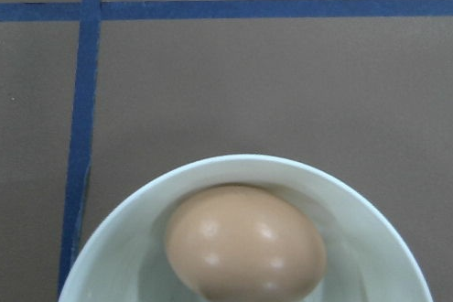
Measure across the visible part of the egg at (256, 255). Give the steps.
Real size ≈ 5.6 cm
Edge pixels: (174, 212), (314, 286)
Size in the image = √((314 - 174)² + (286 - 212)²) = 158 px
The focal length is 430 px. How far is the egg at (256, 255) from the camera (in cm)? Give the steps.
Depth = focal length · real size / size in the image = 430 · 5.6 / 158 = 15.2 cm
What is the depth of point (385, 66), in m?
0.208
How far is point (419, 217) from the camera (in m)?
0.190
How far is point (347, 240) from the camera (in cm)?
16.3
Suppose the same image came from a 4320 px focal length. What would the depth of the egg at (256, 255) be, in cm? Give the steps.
Depth = focal length · real size / size in the image = 4320 · 5.6 / 158 = 153.1 cm
